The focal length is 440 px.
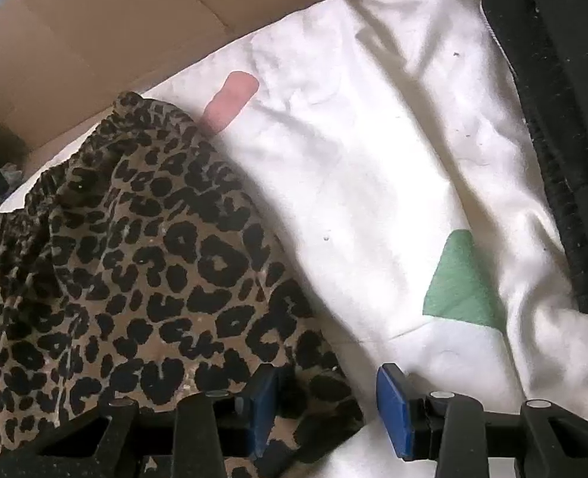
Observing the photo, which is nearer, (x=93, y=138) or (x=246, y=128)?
(x=246, y=128)

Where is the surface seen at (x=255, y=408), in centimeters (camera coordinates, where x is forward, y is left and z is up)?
(9.2, 0.9, -3.7)

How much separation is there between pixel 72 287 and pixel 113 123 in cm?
16.7

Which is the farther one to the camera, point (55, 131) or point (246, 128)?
point (55, 131)

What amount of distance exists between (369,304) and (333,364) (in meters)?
0.03

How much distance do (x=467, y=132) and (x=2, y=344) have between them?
0.35 m

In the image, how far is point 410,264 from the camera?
0.570 feet

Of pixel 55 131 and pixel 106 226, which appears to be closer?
pixel 106 226

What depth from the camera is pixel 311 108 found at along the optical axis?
267 millimetres

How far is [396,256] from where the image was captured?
0.18 m

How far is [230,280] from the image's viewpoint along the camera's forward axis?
0.22 metres

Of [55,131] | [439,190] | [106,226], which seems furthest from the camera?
[55,131]

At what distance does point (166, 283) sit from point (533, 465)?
21.0cm

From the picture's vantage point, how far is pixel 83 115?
1.877ft

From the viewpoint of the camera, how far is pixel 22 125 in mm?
625

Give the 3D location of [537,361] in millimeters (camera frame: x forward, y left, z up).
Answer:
(128, -81, -41)

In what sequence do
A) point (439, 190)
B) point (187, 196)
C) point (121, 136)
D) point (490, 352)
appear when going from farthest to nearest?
point (121, 136)
point (187, 196)
point (439, 190)
point (490, 352)

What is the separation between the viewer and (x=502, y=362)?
133 mm

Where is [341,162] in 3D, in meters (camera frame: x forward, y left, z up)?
(0.228, -0.024, 0.040)

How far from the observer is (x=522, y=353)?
0.430ft

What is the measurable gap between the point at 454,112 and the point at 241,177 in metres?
0.13

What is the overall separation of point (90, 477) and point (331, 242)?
0.16 m

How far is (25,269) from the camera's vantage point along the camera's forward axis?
12.98 inches
